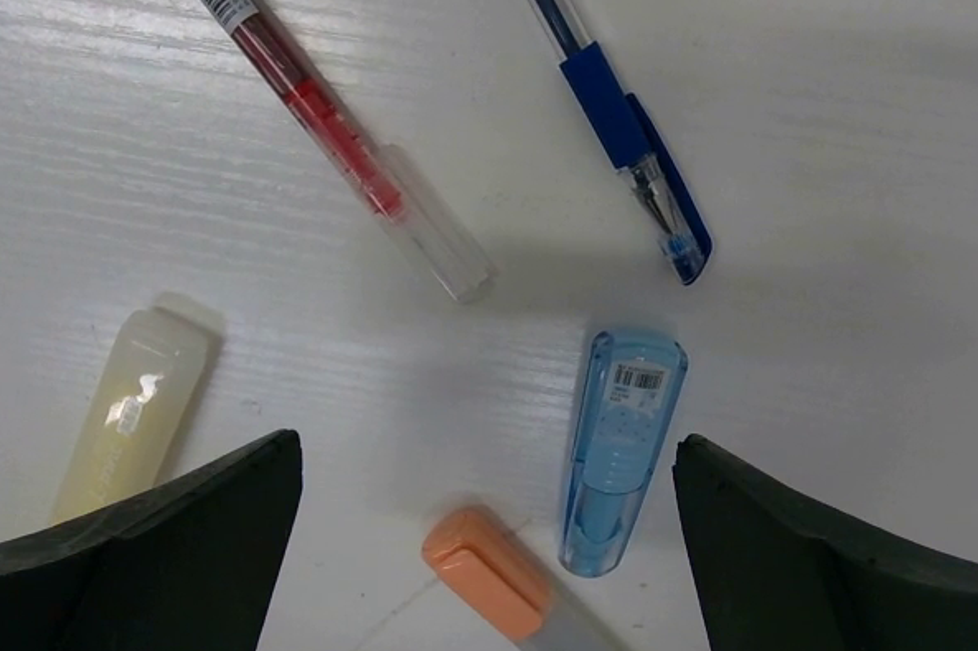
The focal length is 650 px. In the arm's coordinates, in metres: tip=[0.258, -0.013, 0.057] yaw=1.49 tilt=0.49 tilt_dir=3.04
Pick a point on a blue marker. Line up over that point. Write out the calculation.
Blue marker: pixel (624, 449)
Where the gripper would land: (490, 372)
Gap right in the picture: about 0.039 m
Gap up in the picture: about -0.019 m
Picture right, in the arm's axes = (cos(yaw), sin(yaw)) = (cos(1.49), sin(1.49)) = (0.081, 0.997)
Picture up, in the arm's axes = (-sin(yaw), cos(yaw)) = (-0.997, 0.081)
Move = gap right * picture right + gap up * picture up = 0.039 * (0.081, 0.997) + (-0.019) * (-0.997, 0.081) = (0.022, 0.037) m
New position = tip + move = (0.258, -0.013) + (0.022, 0.037) = (0.280, 0.024) m
Distance to move = sqrt(0.022^2 + 0.037^2) = 0.043 m
Lined up before the move (within 0.02 m)? 0.043 >= 0.02, so no
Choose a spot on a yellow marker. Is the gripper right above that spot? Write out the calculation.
Yellow marker: pixel (136, 406)
Where the gripper would land: (490, 372)
Gap right in the picture: about -0.100 m
Gap up in the picture: about -0.004 m
Picture right, in the arm's axes = (cos(yaw), sin(yaw)) = (cos(1.49), sin(1.49)) = (0.081, 0.997)
Picture up, in the arm's axes = (-sin(yaw), cos(yaw)) = (-0.997, 0.081)
Move = gap right * picture right + gap up * picture up = -0.100 * (0.081, 0.997) + (-0.004) * (-0.997, 0.081) = (-0.004, -0.100) m
New position = tip + move = (0.258, -0.013) + (-0.004, -0.100) = (0.254, -0.113) m
Distance to move = sqrt((-0.004)^2 + (-0.100)^2) = 0.100 m
Lined up (within 0.02 m)? 0.100 >= 0.02, so no
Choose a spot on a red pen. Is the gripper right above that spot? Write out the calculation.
Red pen: pixel (340, 139)
Where the gripper would land: (490, 372)
Gap right in the picture: about -0.035 m
Gap up in the picture: about 0.066 m
Picture right, in the arm's axes = (cos(yaw), sin(yaw)) = (cos(1.49), sin(1.49)) = (0.081, 0.997)
Picture up, in the arm's axes = (-sin(yaw), cos(yaw)) = (-0.997, 0.081)
Move = gap right * picture right + gap up * picture up = -0.035 * (0.081, 0.997) + 0.066 * (-0.997, 0.081) = (-0.069, -0.030) m
New position = tip + move = (0.258, -0.013) + (-0.069, -0.030) = (0.189, -0.043) m
Distance to move = sqrt((-0.069)^2 + (-0.030)^2) = 0.075 m
Lined up (within 0.02 m)? 0.075 >= 0.02, so no
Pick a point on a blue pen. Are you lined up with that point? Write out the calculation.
Blue pen: pixel (620, 122)
Where the gripper would land: (490, 372)
Gap right in the picture: about 0.033 m
Gap up in the picture: about 0.070 m
Picture right, in the arm's axes = (cos(yaw), sin(yaw)) = (cos(1.49), sin(1.49)) = (0.081, 0.997)
Picture up, in the arm's axes = (-sin(yaw), cos(yaw)) = (-0.997, 0.081)
Move = gap right * picture right + gap up * picture up = 0.033 * (0.081, 0.997) + 0.070 * (-0.997, 0.081) = (-0.067, 0.039) m
New position = tip + move = (0.258, -0.013) + (-0.067, 0.039) = (0.191, 0.026) m
Distance to move = sqrt((-0.067)^2 + 0.039^2) = 0.078 m
Lined up (within 0.02 m)? 0.078 >= 0.02, so no
